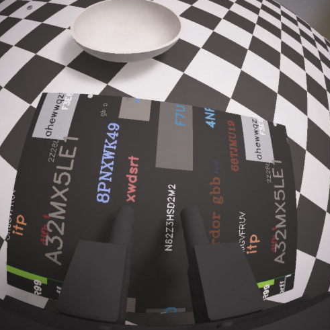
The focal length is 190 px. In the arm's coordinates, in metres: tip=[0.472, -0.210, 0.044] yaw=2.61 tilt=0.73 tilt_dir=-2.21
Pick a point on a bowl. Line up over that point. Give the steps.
Bowl: pixel (126, 29)
Going straight down, the gripper lands at: (155, 214)
Offset right in the picture: about -0.040 m
Offset up in the picture: about 0.211 m
Picture right, in the arm's axes = (cos(yaw), sin(yaw)) = (cos(2.61), sin(2.61)) = (-0.862, 0.507)
Picture up, in the arm's axes = (-sin(yaw), cos(yaw)) = (-0.507, -0.862)
Move = offset right * picture right + offset up * picture up = -0.040 * (-0.862, 0.507) + 0.211 * (-0.507, -0.862) = (-0.072, -0.202) m
Goal = tip + move = (0.472, -0.210) + (-0.072, -0.202) = (0.400, -0.412) m
Distance to move = sqrt((-0.072)^2 + (-0.202)^2) = 0.214 m
Already lined up (within 0.02 m)? 0.214 >= 0.02, so no
